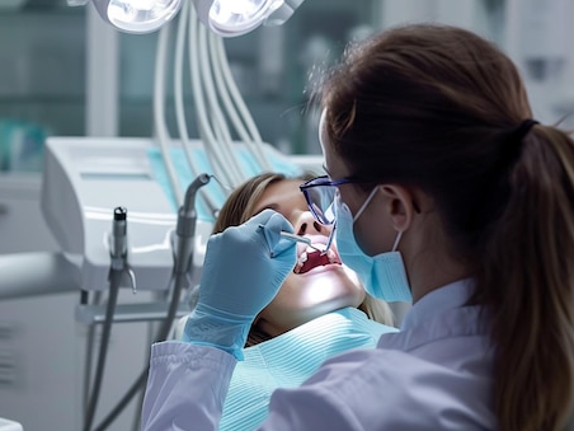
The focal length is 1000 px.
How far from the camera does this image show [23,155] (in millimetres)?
3215

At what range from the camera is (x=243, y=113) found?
1.87 metres

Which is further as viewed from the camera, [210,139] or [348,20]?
[348,20]

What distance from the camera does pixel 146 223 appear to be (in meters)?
1.68

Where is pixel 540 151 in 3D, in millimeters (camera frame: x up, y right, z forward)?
(60, 241, 951)

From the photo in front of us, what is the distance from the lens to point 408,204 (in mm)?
1032

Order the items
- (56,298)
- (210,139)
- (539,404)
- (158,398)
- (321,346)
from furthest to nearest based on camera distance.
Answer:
(56,298), (210,139), (321,346), (158,398), (539,404)

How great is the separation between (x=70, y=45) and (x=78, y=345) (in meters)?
0.99

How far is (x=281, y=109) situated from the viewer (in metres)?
3.51

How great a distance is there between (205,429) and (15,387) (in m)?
2.01

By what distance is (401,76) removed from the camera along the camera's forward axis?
99 cm

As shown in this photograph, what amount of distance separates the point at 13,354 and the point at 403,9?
1605 millimetres

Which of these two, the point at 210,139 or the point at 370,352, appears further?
the point at 210,139

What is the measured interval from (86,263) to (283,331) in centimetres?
33

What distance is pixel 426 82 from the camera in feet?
3.22

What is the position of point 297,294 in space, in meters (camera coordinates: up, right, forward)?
(-0.12, 0.02, 1.49)

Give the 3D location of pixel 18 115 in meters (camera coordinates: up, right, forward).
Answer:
(0.33, -0.89, 3.32)

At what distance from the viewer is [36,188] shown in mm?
2978

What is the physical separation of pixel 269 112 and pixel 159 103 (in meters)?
1.63

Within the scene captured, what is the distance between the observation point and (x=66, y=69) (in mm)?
3283

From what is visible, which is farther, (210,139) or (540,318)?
(210,139)

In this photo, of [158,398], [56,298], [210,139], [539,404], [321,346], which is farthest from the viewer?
[56,298]

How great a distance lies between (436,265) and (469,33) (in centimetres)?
24
